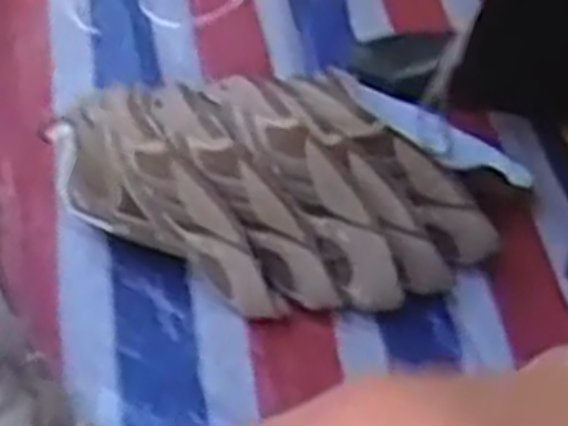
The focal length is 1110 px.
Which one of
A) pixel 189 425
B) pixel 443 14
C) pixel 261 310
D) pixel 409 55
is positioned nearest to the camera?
pixel 189 425

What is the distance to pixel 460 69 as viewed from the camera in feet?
3.81

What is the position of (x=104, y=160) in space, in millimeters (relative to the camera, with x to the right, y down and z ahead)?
(-155, -46, 952)

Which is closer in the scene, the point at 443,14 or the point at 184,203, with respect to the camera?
the point at 184,203

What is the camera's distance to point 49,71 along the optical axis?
47.51 inches

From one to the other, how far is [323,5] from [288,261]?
0.53 metres

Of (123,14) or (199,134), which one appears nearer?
(199,134)

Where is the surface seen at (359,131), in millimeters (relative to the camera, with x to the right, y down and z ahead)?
(64, -71, 976)

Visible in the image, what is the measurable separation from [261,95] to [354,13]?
56.1 centimetres

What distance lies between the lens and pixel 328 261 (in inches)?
39.01

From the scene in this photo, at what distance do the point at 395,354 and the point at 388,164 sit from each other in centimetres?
17.4

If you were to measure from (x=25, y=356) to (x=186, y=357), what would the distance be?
15.3 centimetres

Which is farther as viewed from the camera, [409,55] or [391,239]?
[409,55]

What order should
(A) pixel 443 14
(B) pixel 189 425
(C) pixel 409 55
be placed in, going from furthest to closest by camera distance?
(A) pixel 443 14, (C) pixel 409 55, (B) pixel 189 425

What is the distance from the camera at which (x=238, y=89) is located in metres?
0.98

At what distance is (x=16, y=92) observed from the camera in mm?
1184

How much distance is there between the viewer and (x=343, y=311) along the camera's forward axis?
3.319ft

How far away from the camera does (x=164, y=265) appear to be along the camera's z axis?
1023 millimetres

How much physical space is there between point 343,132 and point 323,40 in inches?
14.28

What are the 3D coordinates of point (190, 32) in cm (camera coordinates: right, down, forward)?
(-11.0, -21.2, 130.9)

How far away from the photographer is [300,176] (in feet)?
3.21

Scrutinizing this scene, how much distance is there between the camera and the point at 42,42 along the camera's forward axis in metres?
1.24

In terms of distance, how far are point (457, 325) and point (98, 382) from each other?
334 millimetres
